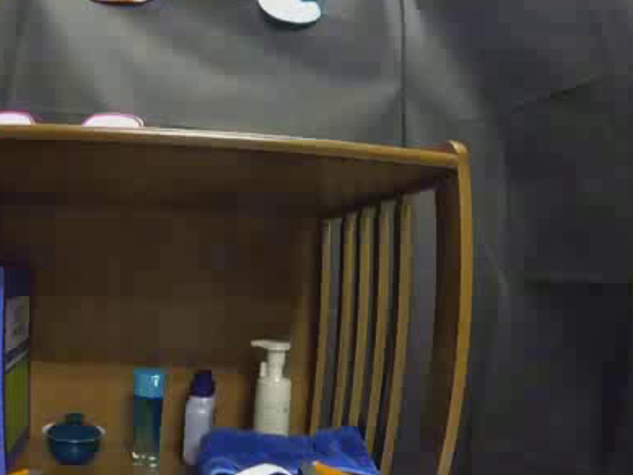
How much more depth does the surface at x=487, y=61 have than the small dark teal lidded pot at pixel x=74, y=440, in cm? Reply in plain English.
The additional distance from the camera to the surface at x=487, y=61, beyond the small dark teal lidded pot at pixel x=74, y=440, is 56.4 cm.
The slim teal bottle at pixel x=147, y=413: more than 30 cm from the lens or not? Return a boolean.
True
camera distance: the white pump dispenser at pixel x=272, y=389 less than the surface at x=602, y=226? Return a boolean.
True
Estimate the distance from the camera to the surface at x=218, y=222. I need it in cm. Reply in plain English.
From where the picture was taken, the surface at x=218, y=222 is about 70.0 cm away.
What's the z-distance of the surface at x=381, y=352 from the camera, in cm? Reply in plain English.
The surface at x=381, y=352 is at a depth of 53.0 cm.
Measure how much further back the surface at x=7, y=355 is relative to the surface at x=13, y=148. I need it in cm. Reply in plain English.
Seen from the camera, the surface at x=7, y=355 lies further off than the surface at x=13, y=148 by about 12.9 cm.
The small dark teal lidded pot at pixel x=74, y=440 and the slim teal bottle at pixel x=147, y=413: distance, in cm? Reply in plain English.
Taking depth into account, the small dark teal lidded pot at pixel x=74, y=440 and the slim teal bottle at pixel x=147, y=413 are 9.2 cm apart.
